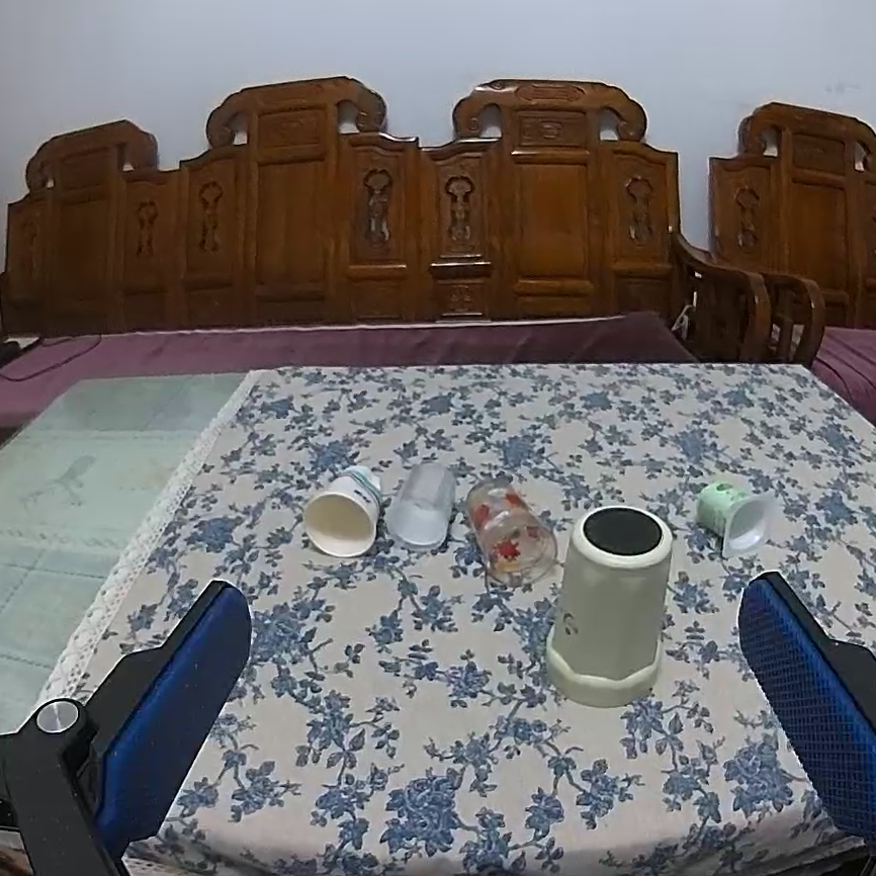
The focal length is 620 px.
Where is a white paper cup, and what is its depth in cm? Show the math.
Pixel: (344, 524)
Edge pixels: (325, 488), (372, 546)
Size in pixels = √((372 - 325)² + (546 - 488)²) = 75 px
True size ≈ 7.2 cm
Depth = focal length · true size / size in pixels = 620 · 7.2 / 75 = 59.5 cm
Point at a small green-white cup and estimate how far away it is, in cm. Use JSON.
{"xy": [736, 517], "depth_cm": 57.3}
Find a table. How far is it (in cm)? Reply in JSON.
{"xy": [398, 765], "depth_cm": 37.4}
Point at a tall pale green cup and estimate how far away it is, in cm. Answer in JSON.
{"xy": [612, 605], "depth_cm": 38.7}
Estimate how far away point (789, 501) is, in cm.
66.8
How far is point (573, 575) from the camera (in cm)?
40.4
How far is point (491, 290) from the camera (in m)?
1.644
